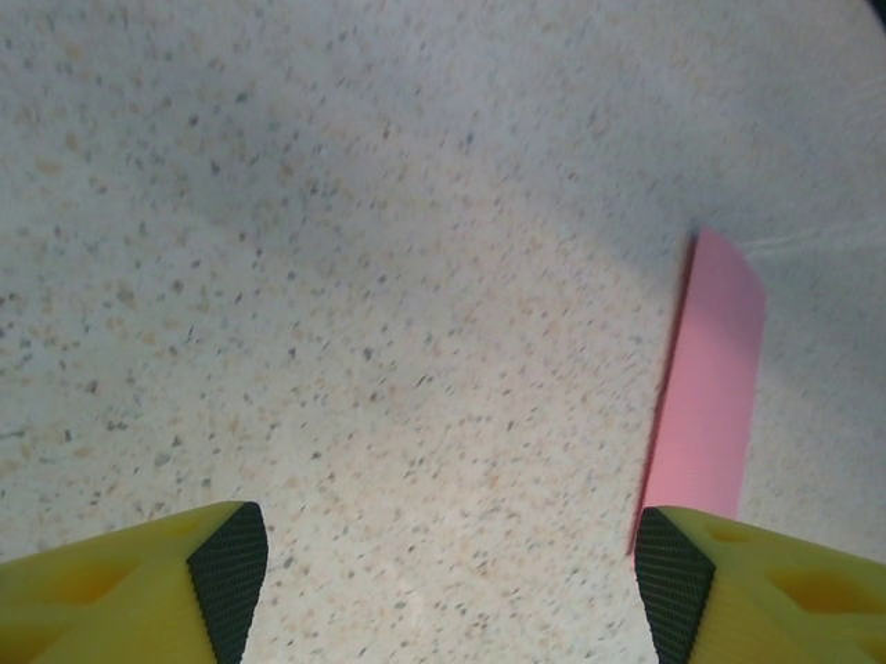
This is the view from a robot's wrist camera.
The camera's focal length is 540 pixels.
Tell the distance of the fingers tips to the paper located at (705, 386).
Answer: 27 centimetres
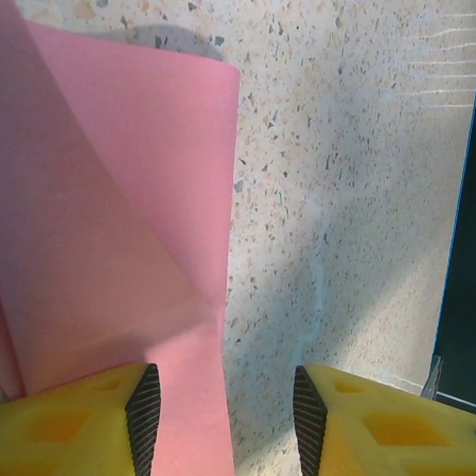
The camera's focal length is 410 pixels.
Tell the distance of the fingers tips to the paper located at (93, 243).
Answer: 4 centimetres
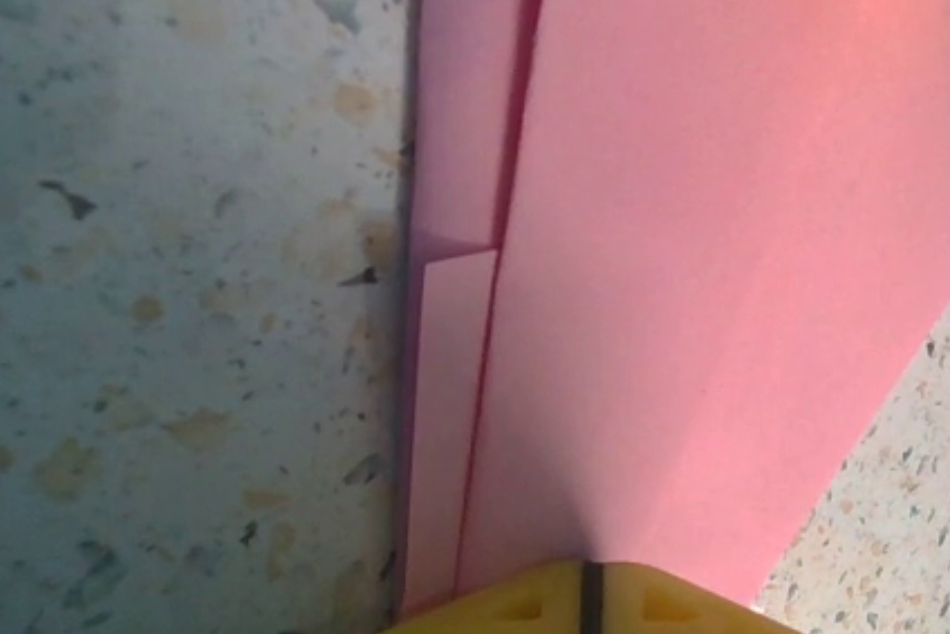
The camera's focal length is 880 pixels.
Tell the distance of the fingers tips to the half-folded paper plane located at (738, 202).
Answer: 5 centimetres
